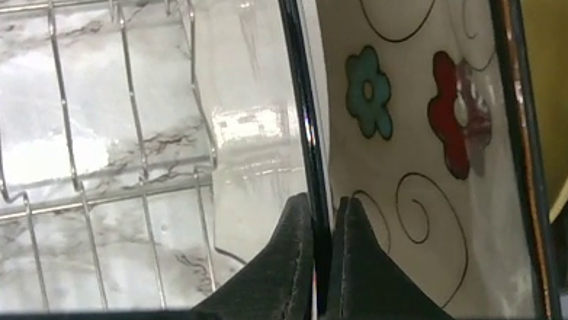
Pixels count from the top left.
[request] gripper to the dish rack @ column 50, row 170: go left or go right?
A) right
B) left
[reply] B
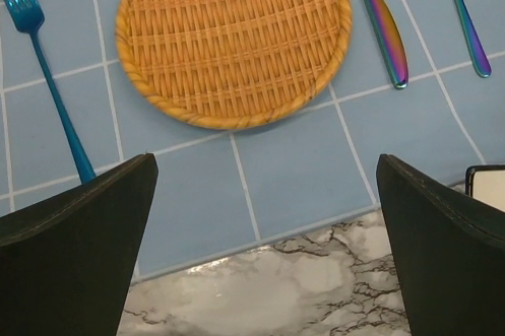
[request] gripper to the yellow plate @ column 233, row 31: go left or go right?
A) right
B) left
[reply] B
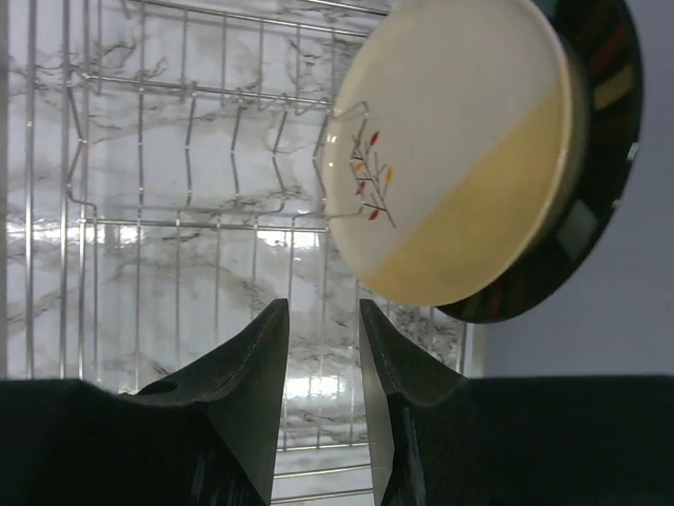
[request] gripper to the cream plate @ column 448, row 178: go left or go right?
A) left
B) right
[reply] B
